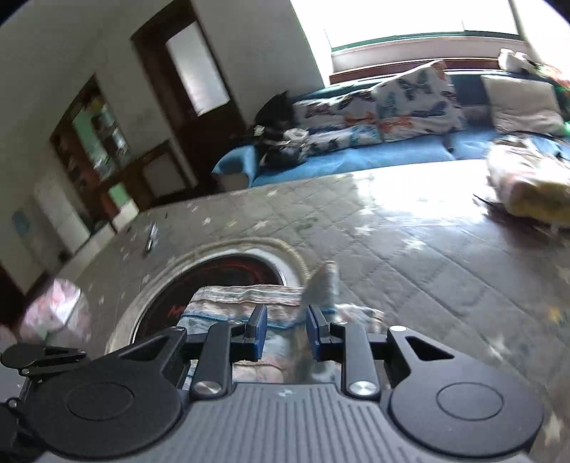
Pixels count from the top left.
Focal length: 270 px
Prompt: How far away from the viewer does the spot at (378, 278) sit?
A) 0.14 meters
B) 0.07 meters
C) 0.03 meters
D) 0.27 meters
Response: D)

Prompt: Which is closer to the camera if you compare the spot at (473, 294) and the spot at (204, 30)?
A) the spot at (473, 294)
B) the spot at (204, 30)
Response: A)

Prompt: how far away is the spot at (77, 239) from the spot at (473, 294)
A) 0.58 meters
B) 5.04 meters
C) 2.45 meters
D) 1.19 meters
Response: B)

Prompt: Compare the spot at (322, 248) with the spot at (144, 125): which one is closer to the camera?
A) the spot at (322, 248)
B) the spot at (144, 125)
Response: A)

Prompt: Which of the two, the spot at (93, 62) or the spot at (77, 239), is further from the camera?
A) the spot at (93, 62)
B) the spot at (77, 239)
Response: B)

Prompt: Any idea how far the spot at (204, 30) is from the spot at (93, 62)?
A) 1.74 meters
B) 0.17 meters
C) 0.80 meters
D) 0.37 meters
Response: A)

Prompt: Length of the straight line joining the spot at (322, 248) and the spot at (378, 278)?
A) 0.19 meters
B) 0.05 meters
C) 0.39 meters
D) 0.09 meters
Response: D)

